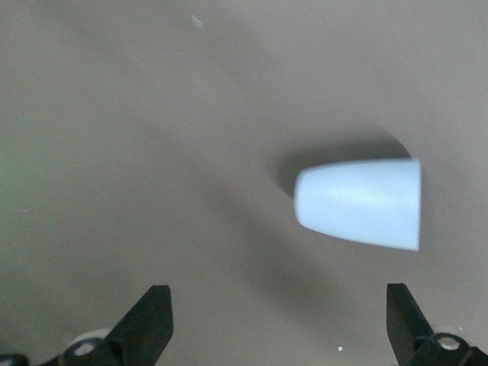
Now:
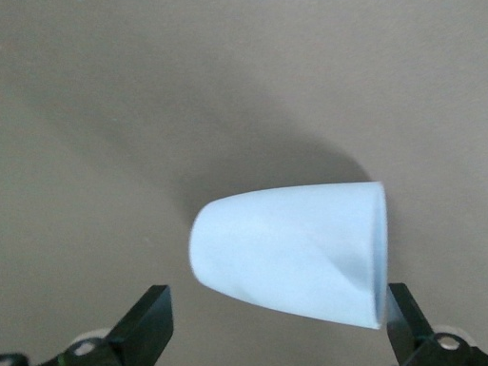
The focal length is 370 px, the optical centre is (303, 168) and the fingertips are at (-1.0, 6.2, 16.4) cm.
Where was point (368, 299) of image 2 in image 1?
[415, 235]
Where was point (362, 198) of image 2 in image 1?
[408, 170]
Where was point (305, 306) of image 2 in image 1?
[375, 240]
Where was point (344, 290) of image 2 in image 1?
[403, 230]
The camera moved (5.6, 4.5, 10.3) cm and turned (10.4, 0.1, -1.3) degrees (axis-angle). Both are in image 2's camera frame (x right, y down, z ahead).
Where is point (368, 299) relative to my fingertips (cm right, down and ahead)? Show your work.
Same point in image 1: (415, 235)
Lens distortion: small
With the camera's turn undone = (415, 235) rotated by (-10.4, -0.1, 1.3) degrees = (418, 310)
Disparity in x = 418 − 368 = 50 px
Pixels from centre = 418 − 303 = 115 px
Depth = (focal length × move right − pixels from centre × move ahead) / disparity = (370 × 5.6 − 115 × 10.3) / 50 = (2072 − 1184.5) / 50 = 887.5 / 50 = 17.8 cm
Right of the camera = (x − centre x) × depth / focal length = (368 − 303) × 17.8 / 370 = 3.1 cm
Down from the camera = (y − centre y) × depth / focal length = (299 − 168) × 17.8 / 370 = 6.3 cm
Offset = (right, down, depth) − fingertips = (3.1, 6.3, 17.8) − (-1.0, 6.2, 16.4) = (4.1, 0.1, 1.4) cm
Would the fingertips close on that exact spot? maybe
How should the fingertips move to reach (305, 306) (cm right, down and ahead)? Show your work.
Same point in image 1: (375, 240)
Lens distortion: small
With the camera's turn undone = (375, 240) rotated by (-10.4, -0.1, 1.3) degrees = (376, 315)
Disparity in x = 376 − 305 = 71 px
Pixels from centre = 376 − 303 = 73 px
Depth = (focal length × move right − pixels from centre × move ahead) / disparity = (370 × 5.6 − 73 × 10.3) / 71 = (2072 − 751.9) / 71 = 1320.1 / 71 = 18.6 cm
Right of the camera = (x − centre x) × depth / focal length = (305 − 303) × 18.6 / 370 = 0.1 cm
Down from the camera = (y − centre y) × depth / focal length = (306 − 168) × 18.6 / 370 = 6.9 cm
Offset = (right, down, depth) − fingertips = (0.1, 6.9, 18.6) − (-1.0, 6.2, 16.4) = (1.1, 0.7, 2.2) cm
Would the fingertips close on that exact spot? no
